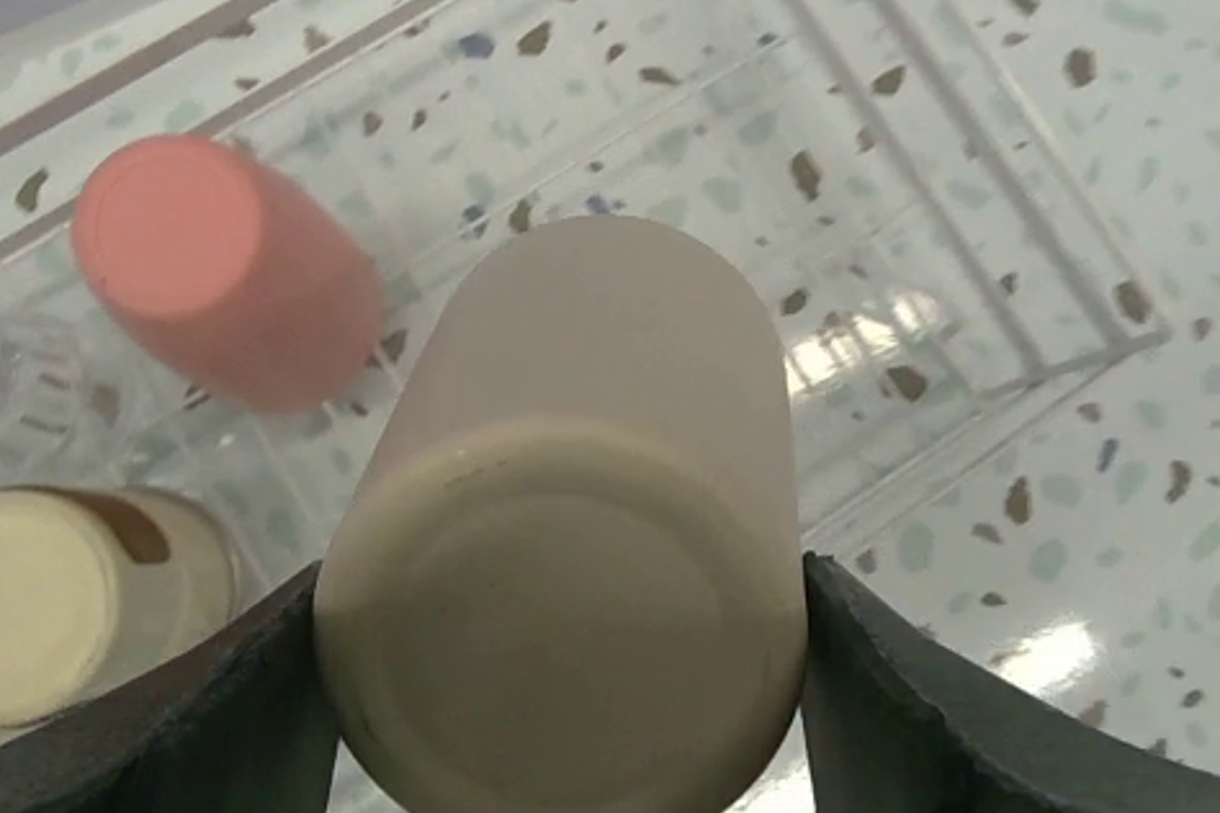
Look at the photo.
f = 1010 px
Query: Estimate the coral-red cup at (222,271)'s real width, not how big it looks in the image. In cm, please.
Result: 7cm
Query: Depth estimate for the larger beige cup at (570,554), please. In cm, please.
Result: 11cm
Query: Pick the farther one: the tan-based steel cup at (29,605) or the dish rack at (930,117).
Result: the dish rack
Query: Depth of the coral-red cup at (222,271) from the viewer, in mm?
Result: 268mm
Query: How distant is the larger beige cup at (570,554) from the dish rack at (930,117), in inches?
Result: 16in
